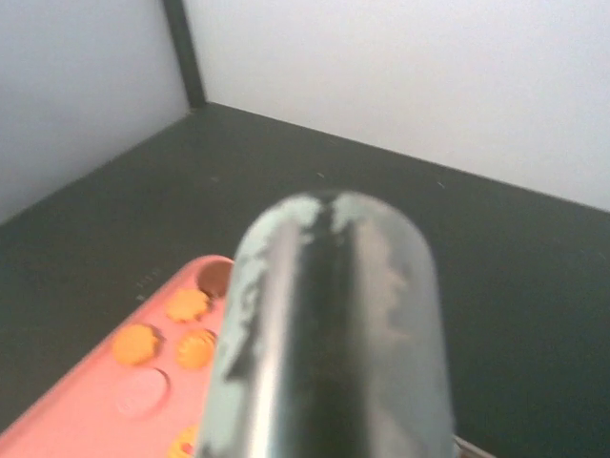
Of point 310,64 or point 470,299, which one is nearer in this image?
point 470,299

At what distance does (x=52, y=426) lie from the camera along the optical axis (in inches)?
13.76

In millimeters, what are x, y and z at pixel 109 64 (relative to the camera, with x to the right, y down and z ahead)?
(-320, -269, 677)

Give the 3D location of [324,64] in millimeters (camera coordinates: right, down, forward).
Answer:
(31, -258, 647)

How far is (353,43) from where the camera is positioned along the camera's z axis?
1.961 ft

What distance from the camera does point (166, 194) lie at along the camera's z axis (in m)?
0.600

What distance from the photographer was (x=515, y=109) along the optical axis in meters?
0.521

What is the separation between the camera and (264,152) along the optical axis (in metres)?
0.668

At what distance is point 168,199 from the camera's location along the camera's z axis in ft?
1.931

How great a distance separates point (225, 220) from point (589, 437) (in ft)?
1.429

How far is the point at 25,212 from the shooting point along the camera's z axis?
59.2cm

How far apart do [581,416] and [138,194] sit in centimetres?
58.0

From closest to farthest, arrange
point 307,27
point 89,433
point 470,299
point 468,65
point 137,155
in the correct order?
1. point 89,433
2. point 470,299
3. point 468,65
4. point 307,27
5. point 137,155

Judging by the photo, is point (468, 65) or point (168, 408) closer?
point (168, 408)

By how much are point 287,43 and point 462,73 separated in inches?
11.19

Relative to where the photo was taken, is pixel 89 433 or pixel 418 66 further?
pixel 418 66

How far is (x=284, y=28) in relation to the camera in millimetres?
651

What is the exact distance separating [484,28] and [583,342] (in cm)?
36.7

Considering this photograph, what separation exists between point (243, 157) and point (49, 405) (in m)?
0.423

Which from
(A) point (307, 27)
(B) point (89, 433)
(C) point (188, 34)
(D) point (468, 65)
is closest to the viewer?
(B) point (89, 433)

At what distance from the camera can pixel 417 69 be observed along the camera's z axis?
1.855 ft

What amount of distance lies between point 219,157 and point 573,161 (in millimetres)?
503

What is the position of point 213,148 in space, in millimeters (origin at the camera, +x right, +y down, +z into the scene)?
(-151, -134, 690)
